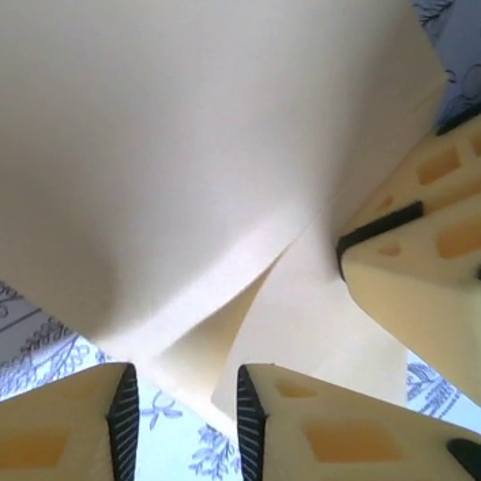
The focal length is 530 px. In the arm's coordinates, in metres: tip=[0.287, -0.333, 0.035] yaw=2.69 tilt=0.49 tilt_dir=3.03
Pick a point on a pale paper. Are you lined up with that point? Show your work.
Pale paper: pixel (113, 75)
Where the gripper would land: (143, 332)
Error right in the image ≈ -0.003 m
Error up in the image ≈ 0.053 m
Image right, in the arm's axes = (cos(yaw), sin(yaw)) = (cos(2.69), sin(2.69)) = (-0.900, 0.436)
Image up, in the arm's axes = (-sin(yaw), cos(yaw)) = (-0.436, -0.900)
Move = error right · image right + error up · image up = -0.003 · (-0.900, 0.436) + 0.053 · (-0.436, -0.900) = (-0.020, -0.049) m
Target = tip + move = (0.287, -0.333) + (-0.020, -0.049) = (0.267, -0.382) m
Distance to move = √((-0.020)² + (-0.049)²) = 0.053 m
Lined up (within 0.02 m)? 0.053 ≥ 0.02, so no
